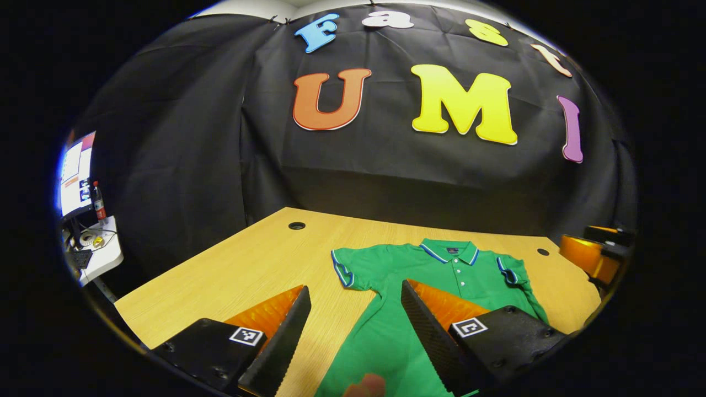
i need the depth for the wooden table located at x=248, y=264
0.308 metres
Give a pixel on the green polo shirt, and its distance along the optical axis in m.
x=441, y=275, 0.306 metres
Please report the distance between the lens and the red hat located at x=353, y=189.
no red hat visible
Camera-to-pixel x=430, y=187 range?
0.476 metres
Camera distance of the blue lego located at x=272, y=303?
no blue lego visible
